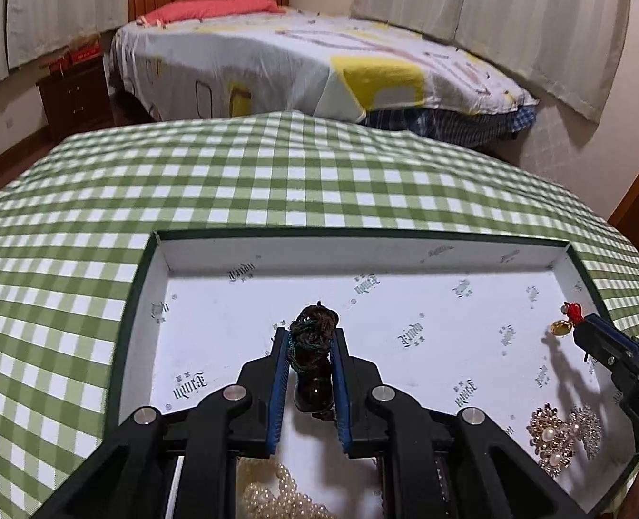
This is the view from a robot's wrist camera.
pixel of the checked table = [263, 182]
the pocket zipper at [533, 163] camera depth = Can't see any pocket zipper
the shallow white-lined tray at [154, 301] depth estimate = 14.0 cm
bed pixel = [311, 63]
